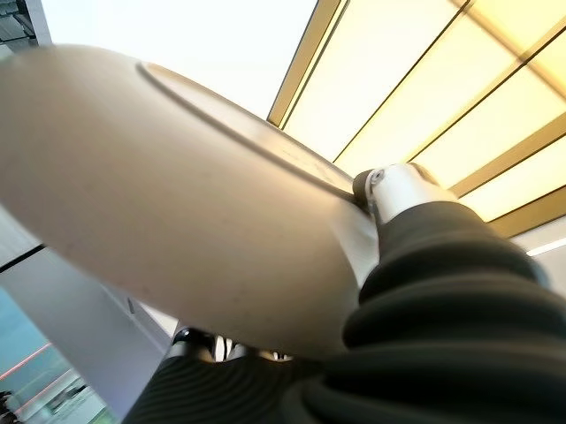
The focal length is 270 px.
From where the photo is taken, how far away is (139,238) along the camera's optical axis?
0.220ft

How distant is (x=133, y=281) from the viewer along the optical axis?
6.6 cm

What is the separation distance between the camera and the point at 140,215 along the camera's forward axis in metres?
0.07

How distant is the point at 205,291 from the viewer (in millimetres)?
69

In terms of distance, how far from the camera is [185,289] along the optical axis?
0.07 metres

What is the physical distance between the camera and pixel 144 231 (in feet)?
0.22

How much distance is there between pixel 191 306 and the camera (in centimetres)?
6.8

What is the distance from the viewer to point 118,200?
6.8cm

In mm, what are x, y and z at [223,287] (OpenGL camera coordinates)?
(-14, -18, -70)

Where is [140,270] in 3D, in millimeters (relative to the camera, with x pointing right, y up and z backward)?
(-33, -13, -67)

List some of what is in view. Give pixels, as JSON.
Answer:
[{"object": "cream plate", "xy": [178, 203]}]
